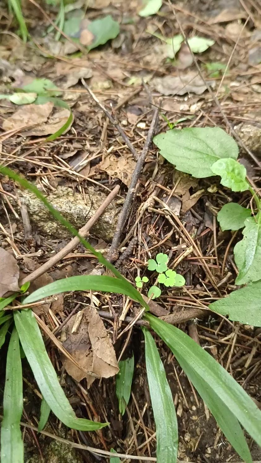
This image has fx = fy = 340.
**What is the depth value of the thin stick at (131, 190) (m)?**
0.272 m

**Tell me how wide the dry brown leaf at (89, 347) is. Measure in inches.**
1.4 in

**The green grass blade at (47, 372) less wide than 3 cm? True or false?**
true

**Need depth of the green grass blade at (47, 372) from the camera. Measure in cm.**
22.2 cm

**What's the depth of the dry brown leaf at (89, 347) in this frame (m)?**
0.246 m

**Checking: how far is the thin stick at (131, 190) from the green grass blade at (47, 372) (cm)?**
14.4 cm

